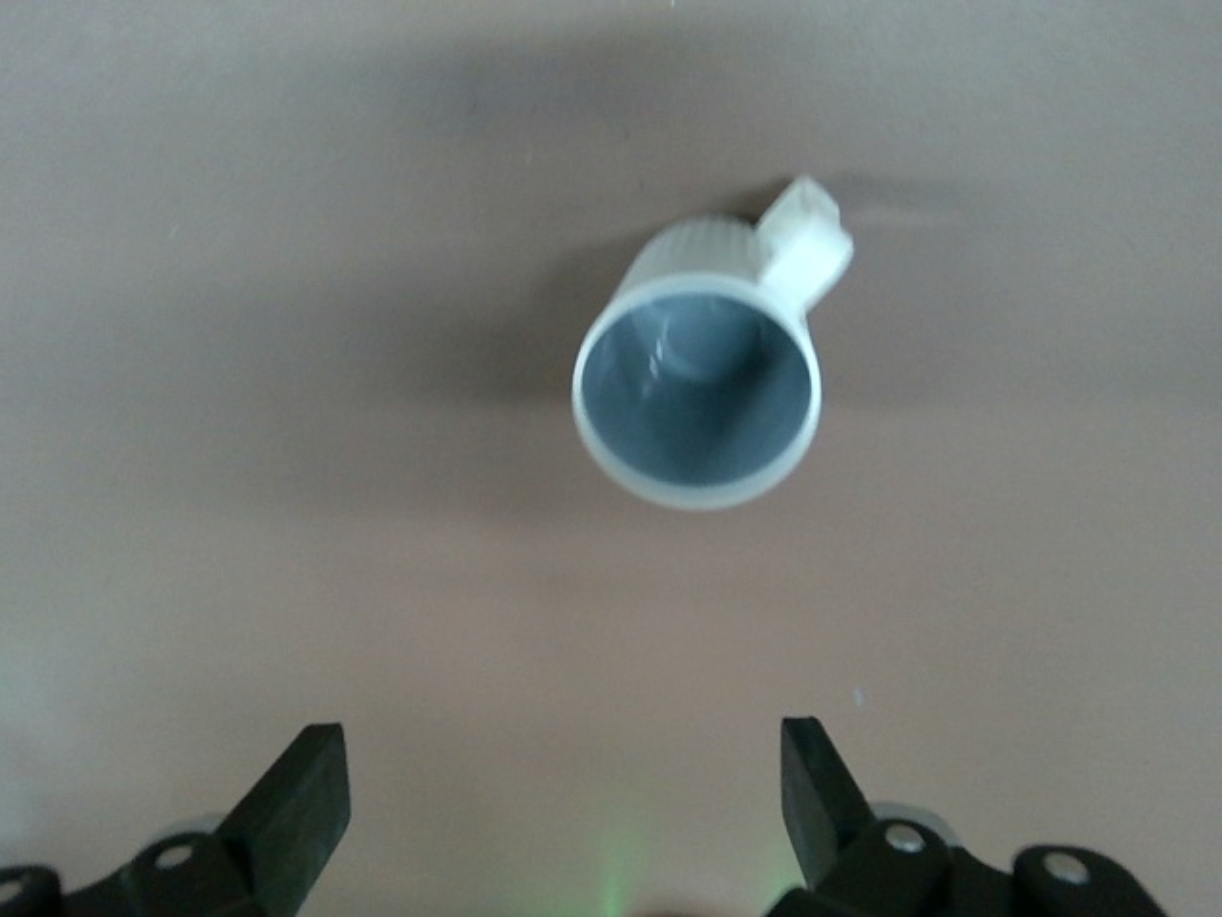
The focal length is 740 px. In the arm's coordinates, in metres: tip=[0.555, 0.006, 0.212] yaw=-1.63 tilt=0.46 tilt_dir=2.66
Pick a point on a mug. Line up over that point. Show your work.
Mug: pixel (701, 383)
Going straight down, the gripper lands at: (676, 362)
Gap right in the picture ≈ 0.013 m
Gap up in the picture ≈ -0.008 m
Picture right, in the arm's axes = (cos(yaw), sin(yaw)) = (cos(-1.63), sin(-1.63)) = (-0.059, -0.998)
Picture up, in the arm's axes = (-sin(yaw), cos(yaw)) = (0.998, -0.059)
Move = gap right × picture right + gap up × picture up = 0.013 × (-0.059, -0.998) + (-0.008) × (0.998, -0.059) = (-0.009, -0.013) m
Goal = tip + move = (0.555, 0.006) + (-0.009, -0.013) = (0.546, -0.007) m
Distance to move = √((-0.009)² + (-0.013)²) = 0.016 m
Already lined up (within 0.02 m)? 0.016 < 0.02, so yes
